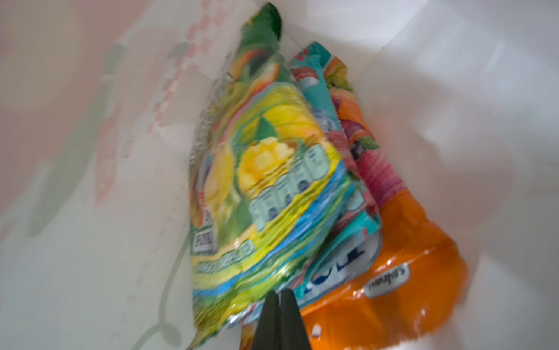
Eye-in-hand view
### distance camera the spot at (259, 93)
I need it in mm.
130mm.

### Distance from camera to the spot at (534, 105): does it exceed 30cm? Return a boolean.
False

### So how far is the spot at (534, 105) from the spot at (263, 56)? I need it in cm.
13.2cm.

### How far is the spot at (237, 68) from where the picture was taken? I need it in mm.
150mm.

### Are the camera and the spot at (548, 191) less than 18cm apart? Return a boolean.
True

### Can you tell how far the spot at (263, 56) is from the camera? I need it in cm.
14.1cm.

